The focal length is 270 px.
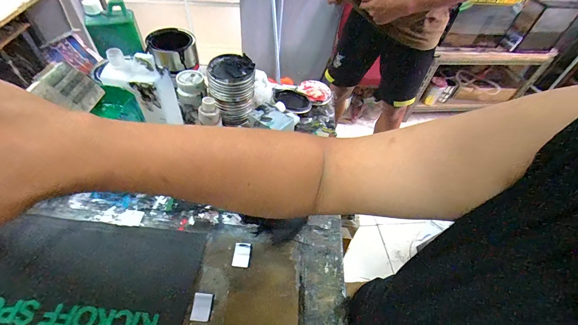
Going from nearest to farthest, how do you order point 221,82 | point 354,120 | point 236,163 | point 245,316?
point 236,163, point 245,316, point 221,82, point 354,120

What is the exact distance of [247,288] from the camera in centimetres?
45.9

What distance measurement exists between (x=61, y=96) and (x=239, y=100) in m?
0.426

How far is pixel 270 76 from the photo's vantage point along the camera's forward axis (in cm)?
214.9

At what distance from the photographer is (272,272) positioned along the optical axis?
480 millimetres

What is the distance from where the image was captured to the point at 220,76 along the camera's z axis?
578 mm

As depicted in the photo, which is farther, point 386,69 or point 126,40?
point 386,69

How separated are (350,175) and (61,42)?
2.028ft

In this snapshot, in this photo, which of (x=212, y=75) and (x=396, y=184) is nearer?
(x=396, y=184)

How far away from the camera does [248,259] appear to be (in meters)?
0.488

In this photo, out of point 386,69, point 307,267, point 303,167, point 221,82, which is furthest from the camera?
point 386,69

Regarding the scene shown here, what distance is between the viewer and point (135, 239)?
0.483 meters

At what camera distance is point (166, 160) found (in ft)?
0.670

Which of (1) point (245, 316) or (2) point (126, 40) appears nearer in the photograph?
(1) point (245, 316)

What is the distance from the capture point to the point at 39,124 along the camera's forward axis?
0.164 metres

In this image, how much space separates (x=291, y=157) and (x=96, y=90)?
18.5 cm

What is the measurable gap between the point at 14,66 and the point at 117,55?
4.870ft

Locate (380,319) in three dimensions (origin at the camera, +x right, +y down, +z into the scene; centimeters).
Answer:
(13.9, 23.9, 41.7)

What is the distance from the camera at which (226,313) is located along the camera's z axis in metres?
0.434

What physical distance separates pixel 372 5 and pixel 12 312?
1.092 metres

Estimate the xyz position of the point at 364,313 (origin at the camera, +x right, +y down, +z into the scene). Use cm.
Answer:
(11.9, 23.9, 43.3)

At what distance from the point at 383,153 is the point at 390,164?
15 millimetres

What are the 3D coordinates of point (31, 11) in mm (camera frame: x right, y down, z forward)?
(-1318, -774, 1402)
